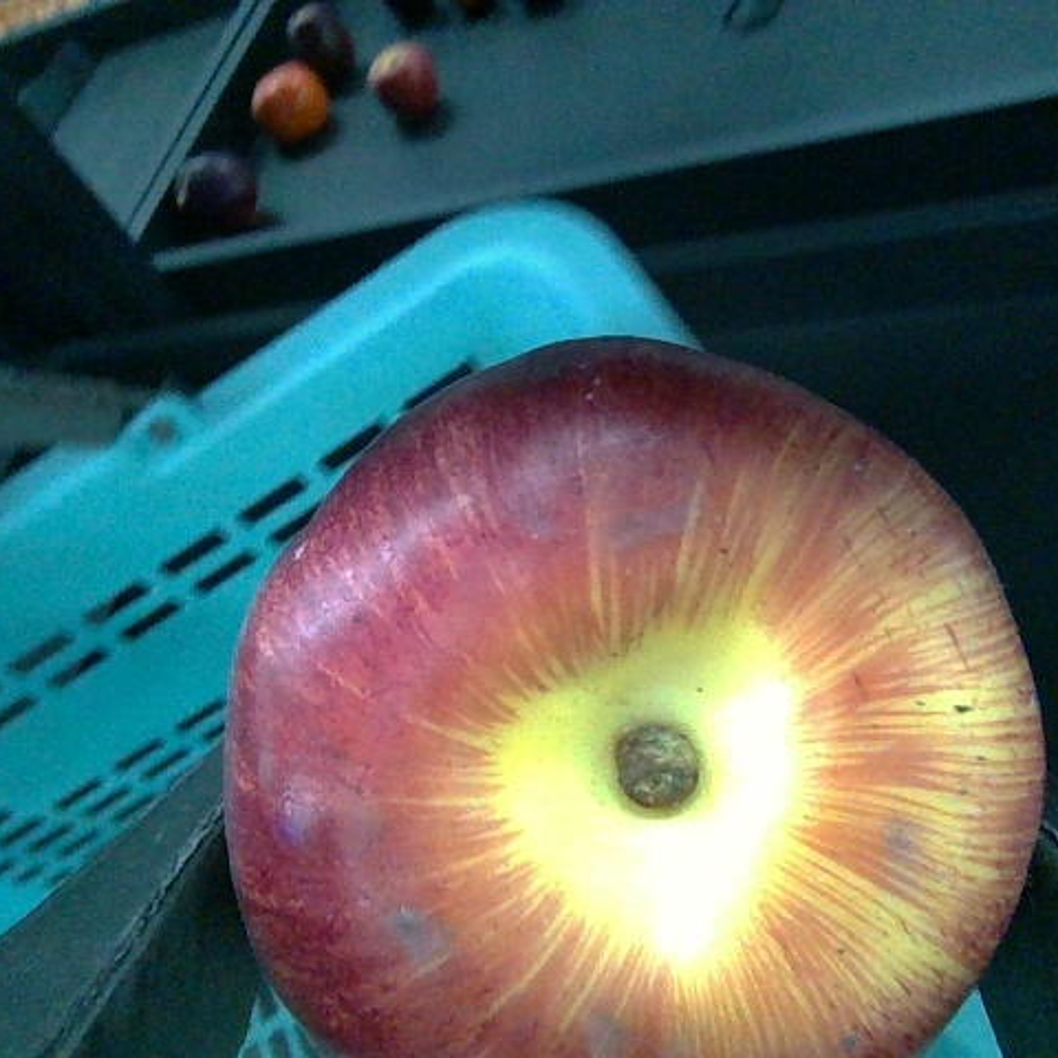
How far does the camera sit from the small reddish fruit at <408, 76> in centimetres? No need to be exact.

Roughly 90 cm.

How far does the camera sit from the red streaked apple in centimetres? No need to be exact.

Roughly 7 cm.

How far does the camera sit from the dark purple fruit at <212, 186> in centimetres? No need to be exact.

Roughly 88 cm.

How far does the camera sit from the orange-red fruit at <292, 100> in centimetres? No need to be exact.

Roughly 96 cm.

